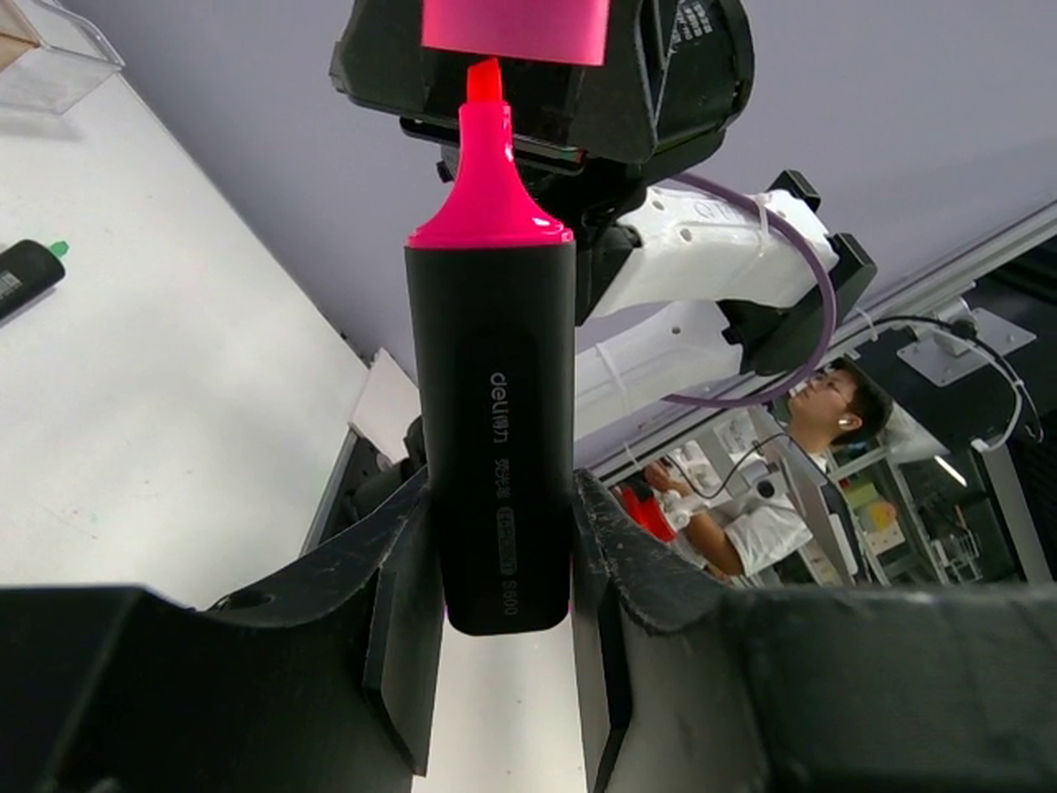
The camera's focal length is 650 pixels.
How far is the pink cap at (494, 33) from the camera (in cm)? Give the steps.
True size ≈ 2.5 cm
Endpoints: (423, 33), (605, 33)
Size in pixels = 605 − 423 = 182 px
Distance from the camera = focal length × true size / size in pixels = 650 × 2.5 / 182 = 8.9 cm
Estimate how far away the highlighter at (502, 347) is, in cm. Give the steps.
True size ≈ 2.6 cm
Endpoints: (415, 347), (573, 347)
Size in pixels = 573 − 415 = 158 px
Distance from the camera = focal length × true size / size in pixels = 650 × 2.6 / 158 = 10.7 cm
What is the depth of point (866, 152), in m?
0.69
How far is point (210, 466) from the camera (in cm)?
42.5
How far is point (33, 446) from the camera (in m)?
0.32
